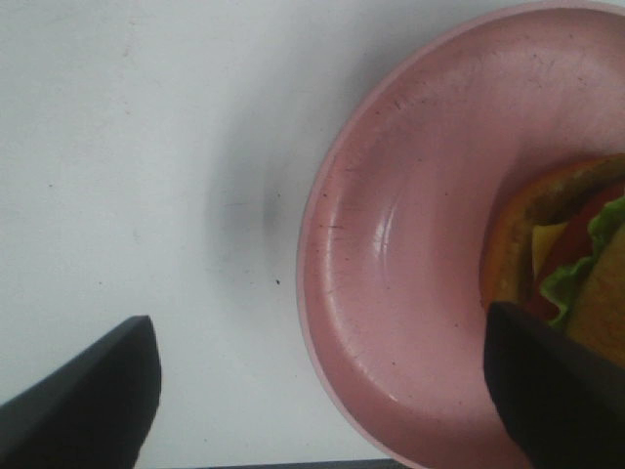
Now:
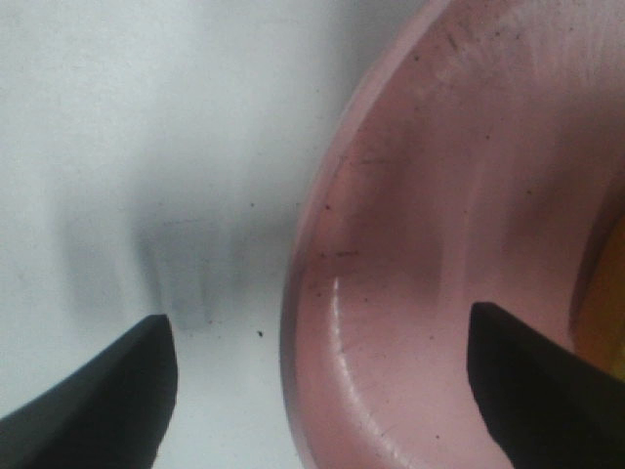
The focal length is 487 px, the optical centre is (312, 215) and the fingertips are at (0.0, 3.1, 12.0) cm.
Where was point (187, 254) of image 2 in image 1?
[236, 225]
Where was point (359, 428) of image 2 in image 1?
[340, 348]
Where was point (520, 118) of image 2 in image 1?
[438, 149]
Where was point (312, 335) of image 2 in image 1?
[312, 277]
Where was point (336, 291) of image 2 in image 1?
[328, 251]
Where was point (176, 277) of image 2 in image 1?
[228, 239]
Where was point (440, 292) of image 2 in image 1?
[394, 257]
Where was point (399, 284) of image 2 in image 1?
[368, 250]
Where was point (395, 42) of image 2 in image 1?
[364, 103]
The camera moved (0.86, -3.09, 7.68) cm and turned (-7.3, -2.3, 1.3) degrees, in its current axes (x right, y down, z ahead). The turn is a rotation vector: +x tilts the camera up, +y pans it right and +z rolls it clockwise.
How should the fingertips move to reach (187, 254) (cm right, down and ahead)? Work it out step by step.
Match in image 1: (236, 225)
Lens distortion: small
Without the rotation = (236, 225) rotated by (7.3, 2.3, -1.3) degrees = (255, 164)
Shift in y = 164 − 254 = -90 px
Pixels from centre = 164 − 215 = -51 px
Depth = (focal length × move down − pixels from centre × move ahead) / shift = (487 × (-3.09) − (-51) × 7.68) / (-90) = (-1504.83 − (-391.68)) / (-90) = -1113.15 / (-90) = 12.4 cm
Right of the camera = (x − centre x) × depth / focal length = (187 − 312) × 12.4 / 487 = -3.2 cm
Down from the camera = (y − centre y) × depth / focal length = (254 − 215) × 12.4 / 487 = 1.0 cm
From the fingertips = (right, down, depth) − fingertips = (-3.2, 1.0, 12.4) − (0.0, 3.1, 12.0) = (-3.2, -2.1, 0.4) cm
Between the fingers? no
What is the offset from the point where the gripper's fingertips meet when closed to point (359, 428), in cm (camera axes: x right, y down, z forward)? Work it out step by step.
Match in image 1: (340, 348)
Lens distortion: small
Without the rotation = (340, 348) rotated by (7.3, 2.3, -1.3) degrees = (361, 283)
Shift in y = 283 − 428 = -145 px
Pixels from centre = 283 − 215 = 68 px
Depth = (focal length × move down − pixels from centre × move ahead) / shift = (487 × (-3.09) − 68 × 7.68) / (-145) = (-1504.83 − 522.24) / (-145) = -2027.07 / (-145) = 14.0 cm
Right of the camera = (x − centre x) × depth / focal length = (359 − 312) × 14.0 / 487 = 1.4 cm
Down from the camera = (y − centre y) × depth / focal length = (428 − 215) × 14.0 / 487 = 6.1 cm
From the fingertips = (right, down, depth) − fingertips = (1.4, 6.1, 14.0) − (0.0, 3.1, 12.0) = (1.4, 3.0, 2.0) cm
Between the fingers? no
